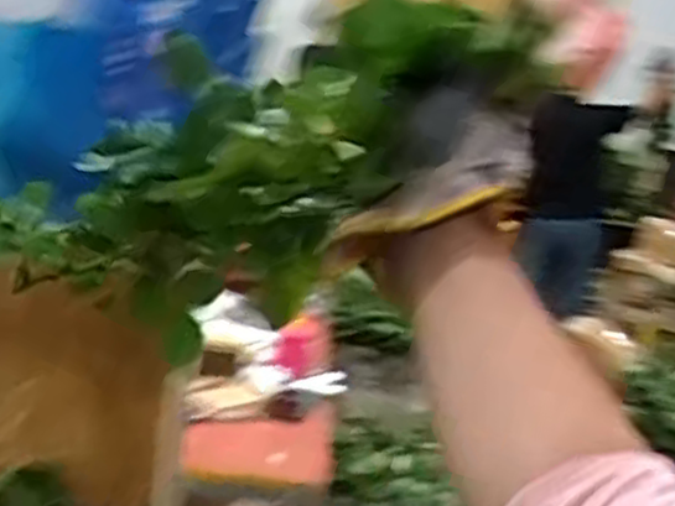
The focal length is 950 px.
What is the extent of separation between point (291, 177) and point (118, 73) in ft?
1.236

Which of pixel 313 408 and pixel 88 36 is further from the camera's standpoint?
pixel 313 408

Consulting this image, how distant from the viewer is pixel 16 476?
1.069 metres

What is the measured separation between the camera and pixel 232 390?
1722 mm

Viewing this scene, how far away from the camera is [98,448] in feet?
3.469

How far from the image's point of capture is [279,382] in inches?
69.64

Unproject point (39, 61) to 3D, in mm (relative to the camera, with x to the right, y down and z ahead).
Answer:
(-302, -194, 963)

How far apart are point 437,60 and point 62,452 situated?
691 millimetres

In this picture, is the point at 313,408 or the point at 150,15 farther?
the point at 313,408

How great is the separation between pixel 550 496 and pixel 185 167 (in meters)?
0.394

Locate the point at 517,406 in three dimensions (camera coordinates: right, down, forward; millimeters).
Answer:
(105, 90, 559)

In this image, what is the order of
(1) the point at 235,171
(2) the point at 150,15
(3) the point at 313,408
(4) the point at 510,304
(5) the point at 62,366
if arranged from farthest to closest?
(3) the point at 313,408, (5) the point at 62,366, (2) the point at 150,15, (1) the point at 235,171, (4) the point at 510,304

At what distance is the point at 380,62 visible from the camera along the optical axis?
61.5 centimetres

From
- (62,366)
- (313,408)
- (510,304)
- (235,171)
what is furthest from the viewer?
(313,408)

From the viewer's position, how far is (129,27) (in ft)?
3.132

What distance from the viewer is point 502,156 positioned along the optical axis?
57.6 centimetres

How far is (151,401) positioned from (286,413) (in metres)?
0.673

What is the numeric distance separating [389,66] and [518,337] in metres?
0.201

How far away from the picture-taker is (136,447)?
1.053 m

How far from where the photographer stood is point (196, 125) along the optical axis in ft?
2.332

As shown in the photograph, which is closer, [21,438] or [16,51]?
[16,51]

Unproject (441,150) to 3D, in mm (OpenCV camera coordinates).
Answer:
(68, -67, 623)

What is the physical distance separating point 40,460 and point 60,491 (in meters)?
0.041
